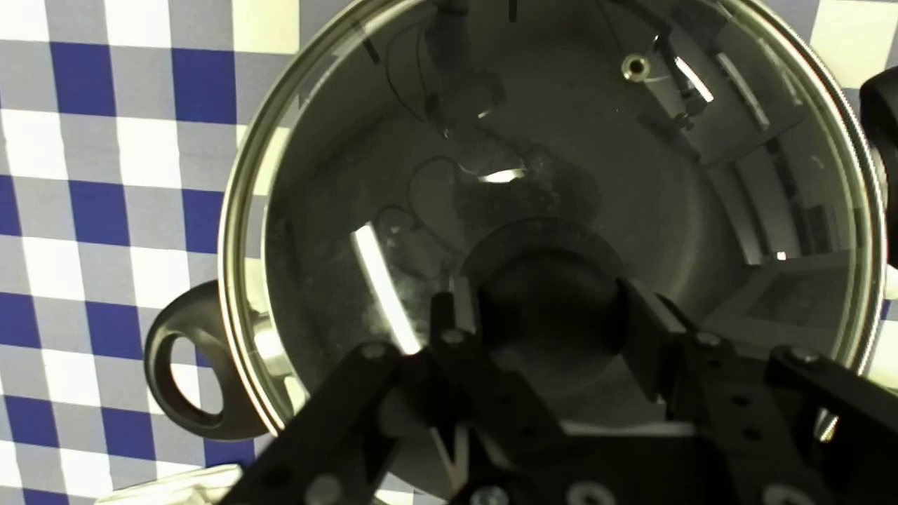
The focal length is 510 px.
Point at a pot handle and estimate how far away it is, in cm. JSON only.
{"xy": [188, 320], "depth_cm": 24.0}
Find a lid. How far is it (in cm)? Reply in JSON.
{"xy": [615, 130], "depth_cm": 20.0}
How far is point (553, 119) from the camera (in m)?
0.200
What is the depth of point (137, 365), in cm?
37.8
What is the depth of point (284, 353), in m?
0.214
